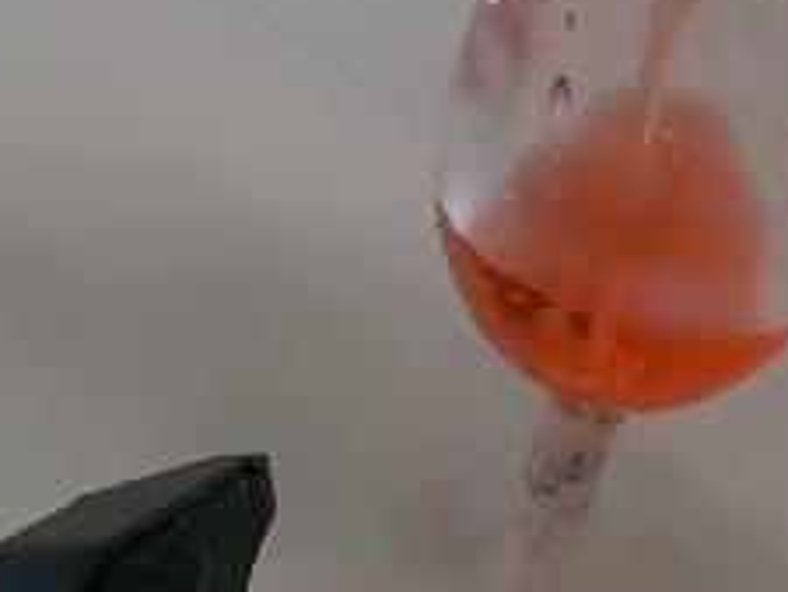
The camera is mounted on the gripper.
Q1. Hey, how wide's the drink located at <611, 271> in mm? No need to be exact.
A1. 48 mm

